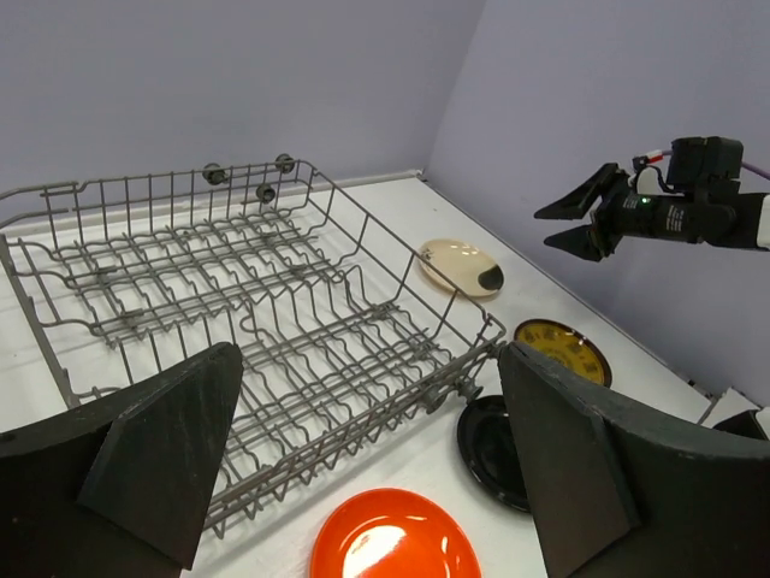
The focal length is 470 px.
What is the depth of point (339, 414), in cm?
51.4
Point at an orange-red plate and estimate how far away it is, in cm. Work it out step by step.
Pixel: (389, 532)
Edges: (320, 533), (462, 533)
Apparent size = 462 − 320 = 142 px
Actual size ≈ 13.3 cm
Depth = focal length × actual size ÷ apparent size = 470 × 13.3 ÷ 142 = 44.0 cm
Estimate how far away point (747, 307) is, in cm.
70.3
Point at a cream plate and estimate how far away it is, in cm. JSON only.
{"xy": [472, 270], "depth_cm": 81.0}
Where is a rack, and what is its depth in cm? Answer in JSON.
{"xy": [135, 271], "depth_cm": 59.2}
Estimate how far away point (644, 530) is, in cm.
6.6
